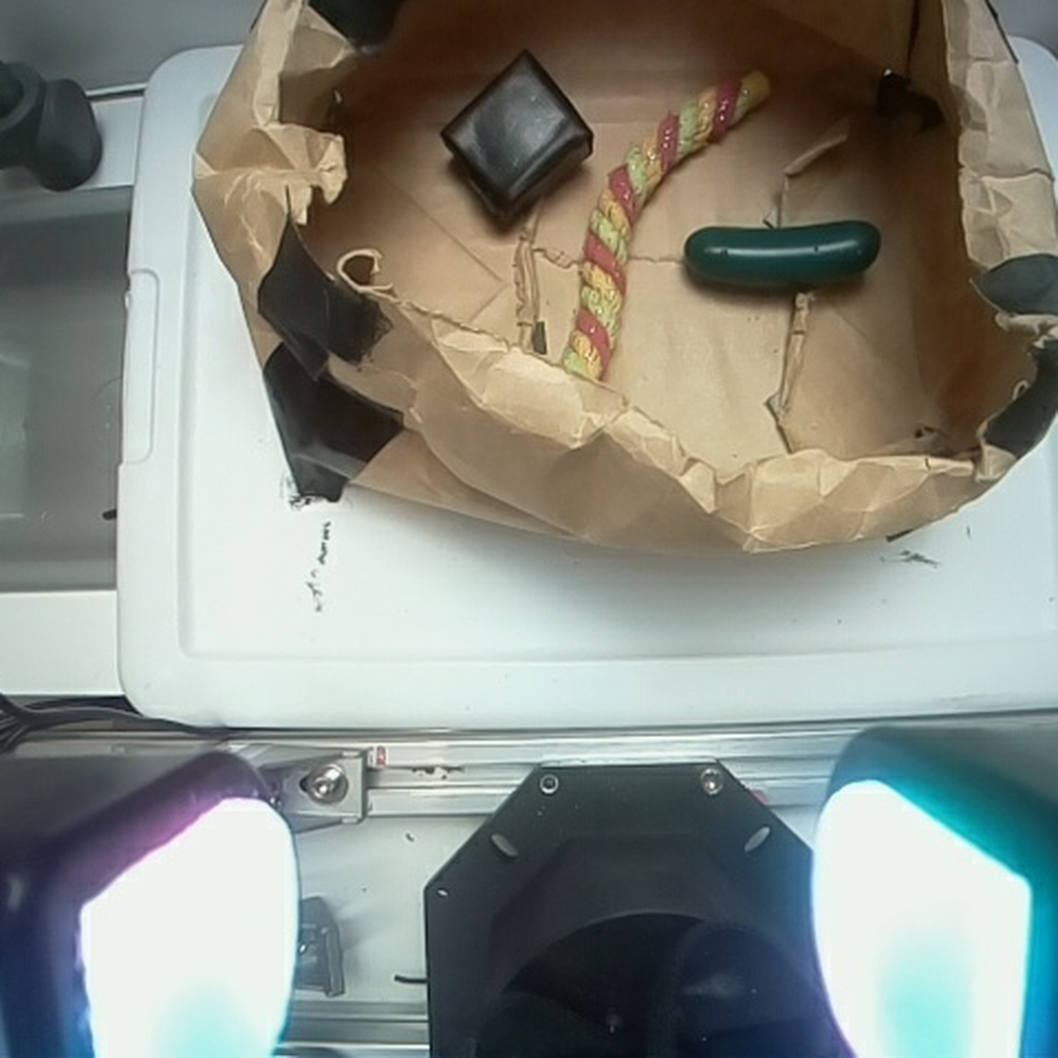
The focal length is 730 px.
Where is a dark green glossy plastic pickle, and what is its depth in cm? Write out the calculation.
Location: (781, 252)
Edges: (684, 263), (877, 253)
Apparent size = √((877 - 684)² + (263 - 253)²) = 193 px
Physical size ≈ 7.5 cm
Distance = focal length × physical size / apparent size = 730 × 7.5 / 193 = 28.4 cm
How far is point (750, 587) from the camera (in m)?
0.295
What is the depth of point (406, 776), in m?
0.287
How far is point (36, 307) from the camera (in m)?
0.313
